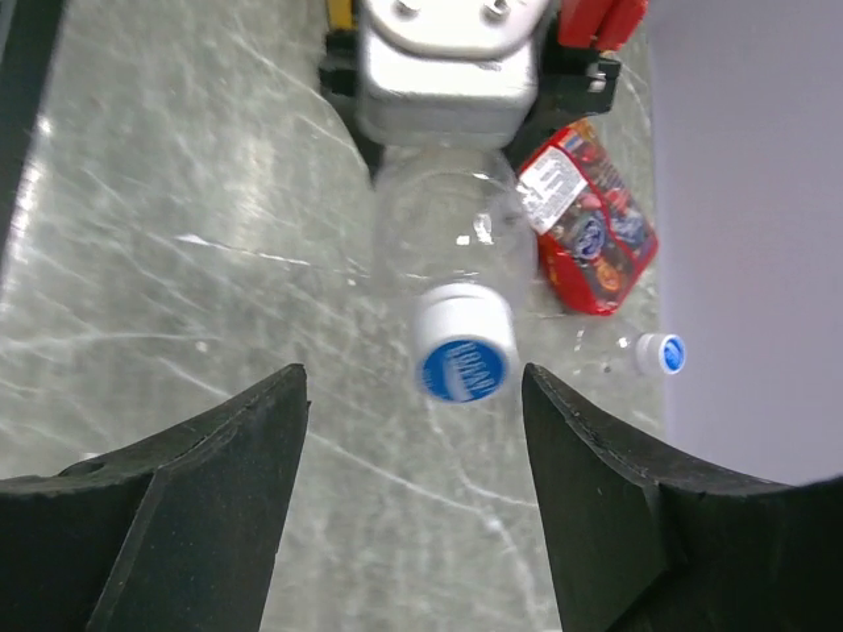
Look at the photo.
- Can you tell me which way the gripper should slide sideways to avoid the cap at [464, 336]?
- Left
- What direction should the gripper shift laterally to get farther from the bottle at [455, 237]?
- Left
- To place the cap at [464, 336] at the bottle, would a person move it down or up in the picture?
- Up
